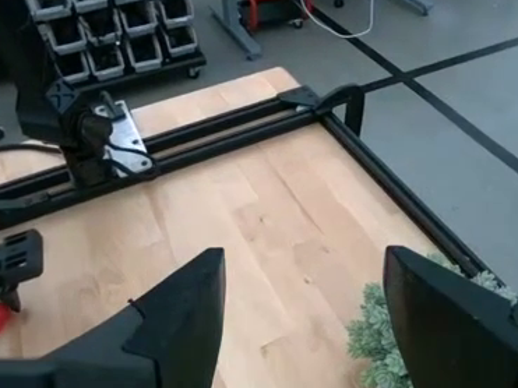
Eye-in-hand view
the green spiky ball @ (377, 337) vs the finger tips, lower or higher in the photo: Lower.
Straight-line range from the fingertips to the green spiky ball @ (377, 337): 0.305 metres.
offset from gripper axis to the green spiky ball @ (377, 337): 0.088 metres right, then 0.196 metres down.
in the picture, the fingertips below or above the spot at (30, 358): Above.
